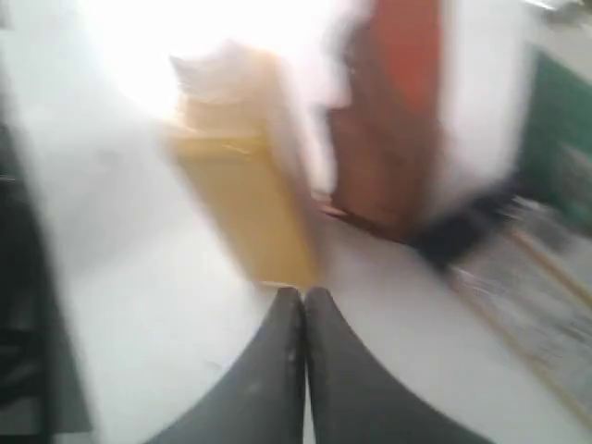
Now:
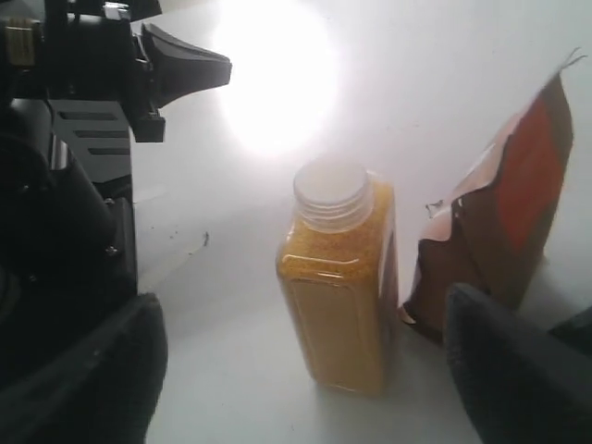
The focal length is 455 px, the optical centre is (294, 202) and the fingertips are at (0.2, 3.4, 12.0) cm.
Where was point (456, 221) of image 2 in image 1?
[353, 80]
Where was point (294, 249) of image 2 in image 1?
[183, 127]
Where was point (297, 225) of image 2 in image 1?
[184, 100]
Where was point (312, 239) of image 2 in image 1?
[201, 112]
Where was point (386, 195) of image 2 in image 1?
[266, 64]
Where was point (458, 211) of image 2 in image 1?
[352, 65]
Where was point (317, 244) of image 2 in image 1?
[209, 118]
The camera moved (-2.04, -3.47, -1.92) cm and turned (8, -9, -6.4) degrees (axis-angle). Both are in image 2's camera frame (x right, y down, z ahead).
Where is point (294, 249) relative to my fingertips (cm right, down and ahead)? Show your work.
Same point in image 1: (183, 127)
Lens distortion: small
Without the rotation = (183, 127) rotated by (-8, 9, 6.4) degrees = (263, 185)
Shift in y = 185 - 249 = -64 px
Pixels from centre = 185 - 202 = -17 px
Depth = (focal length × move down - pixels from centre × move ahead) / shift = (455 × (-3.47) - (-17) × (-1.92)) / (-64) = (-1578.85 - 32.64) / (-64) = -1611.49 / (-64) = 25.2 cm
Right of the camera = (x - centre x) × depth / focal length = (294 - 294) × 25.2 / 455 = 0.0 cm
Down from the camera = (y - centre y) × depth / focal length = (249 - 202) × 25.2 / 455 = 2.6 cm
From the fingertips = (right, down, depth) - fingertips = (0.0, 2.6, 25.2) - (0.2, 3.4, 12.0) = (-0.2, -0.8, 13.2) cm
Between the fingers? no
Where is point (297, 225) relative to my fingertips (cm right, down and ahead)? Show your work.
Same point in image 1: (184, 100)
Lens distortion: small
Without the rotation = (184, 100) rotated by (-8, 9, 6.4) degrees = (267, 160)
Shift in y = 160 - 225 = -65 px
Pixels from centre = 160 - 202 = -42 px
Depth = (focal length × move down - pixels from centre × move ahead) / shift = (455 × (-3.47) - (-42) × (-1.92)) / (-65) = (-1578.85 - 80.64) / (-65) = -1659.49 / (-65) = 25.5 cm
Right of the camera = (x - centre x) × depth / focal length = (297 - 294) × 25.5 / 455 = 0.2 cm
Down from the camera = (y - centre y) × depth / focal length = (225 - 202) × 25.5 / 455 = 1.3 cm
From the fingertips = (right, down, depth) - fingertips = (0.2, 1.3, 25.5) - (0.2, 3.4, 12.0) = (0.0, -2.1, 13.5) cm
Between the fingers? no
